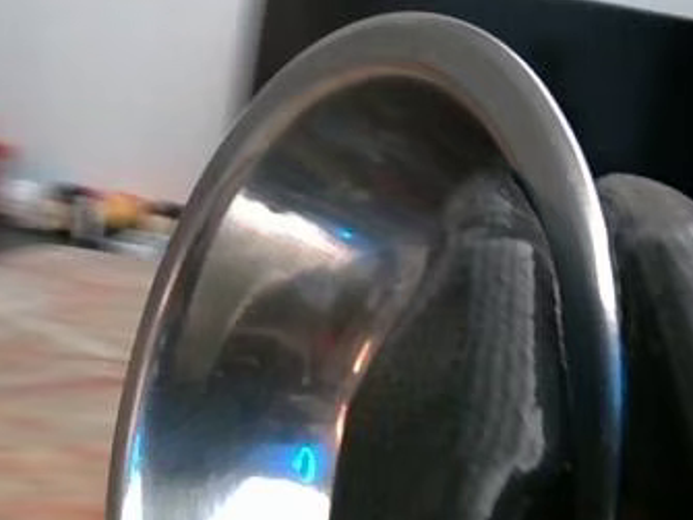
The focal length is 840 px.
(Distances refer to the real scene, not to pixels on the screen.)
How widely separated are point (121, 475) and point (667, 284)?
0.129 metres

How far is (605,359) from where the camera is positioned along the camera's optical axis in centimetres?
6.7

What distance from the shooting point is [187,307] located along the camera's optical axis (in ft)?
0.553

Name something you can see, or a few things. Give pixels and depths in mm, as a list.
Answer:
- steel bowl (290, 409): 167 mm

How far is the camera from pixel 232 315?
0.169 meters

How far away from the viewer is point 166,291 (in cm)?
16.9

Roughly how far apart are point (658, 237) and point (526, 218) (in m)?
0.012

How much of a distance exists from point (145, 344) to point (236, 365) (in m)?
0.019

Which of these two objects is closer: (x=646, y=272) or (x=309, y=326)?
(x=646, y=272)

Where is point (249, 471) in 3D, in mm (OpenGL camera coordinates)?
(-19, -41, -166)

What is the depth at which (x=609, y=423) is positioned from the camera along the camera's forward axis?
6.6 cm

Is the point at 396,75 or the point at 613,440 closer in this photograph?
the point at 613,440

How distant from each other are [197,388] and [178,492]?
20mm

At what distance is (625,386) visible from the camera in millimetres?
66

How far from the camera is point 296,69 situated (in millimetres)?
149

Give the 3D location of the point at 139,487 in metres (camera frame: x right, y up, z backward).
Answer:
(-0.039, -0.044, -0.165)

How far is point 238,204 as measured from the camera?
16.3 centimetres
